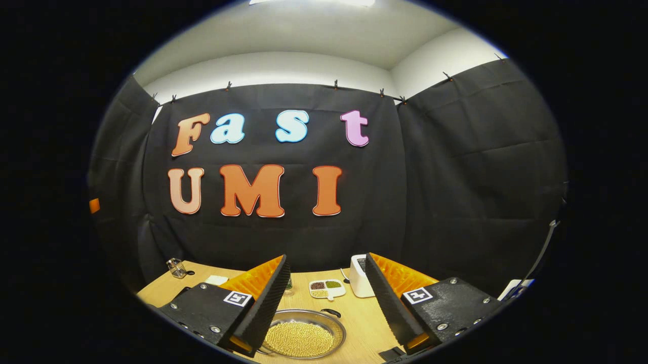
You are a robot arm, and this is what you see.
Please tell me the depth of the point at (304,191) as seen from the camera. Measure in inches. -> About 33.7 in.
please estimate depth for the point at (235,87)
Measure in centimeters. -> I'd say 80.9 cm.
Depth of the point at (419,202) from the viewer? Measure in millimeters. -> Estimated at 872 mm.
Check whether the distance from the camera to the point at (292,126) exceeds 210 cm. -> No
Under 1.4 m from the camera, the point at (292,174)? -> Yes
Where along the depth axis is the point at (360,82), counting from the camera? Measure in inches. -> Depth: 52.1 in.
